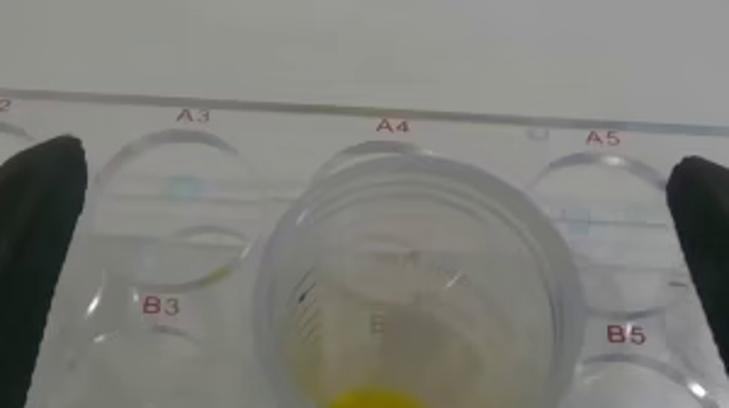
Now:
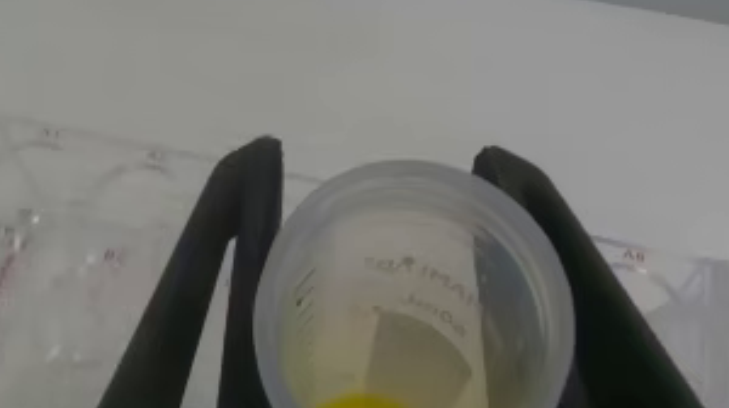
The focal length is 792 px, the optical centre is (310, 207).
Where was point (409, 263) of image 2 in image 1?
moved
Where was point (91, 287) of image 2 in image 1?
out of view
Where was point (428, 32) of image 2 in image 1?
out of view
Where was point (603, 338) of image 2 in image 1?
on the gripper
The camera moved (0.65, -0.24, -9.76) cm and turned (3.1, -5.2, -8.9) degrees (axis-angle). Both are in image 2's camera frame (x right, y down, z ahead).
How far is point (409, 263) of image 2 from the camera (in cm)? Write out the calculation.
Match in image 1: it moved, so can't triangulate
Depth ≈ 9.7 cm
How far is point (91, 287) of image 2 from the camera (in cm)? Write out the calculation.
Match in image 1: out of view, so can't triangulate
Depth ≈ 29.3 cm
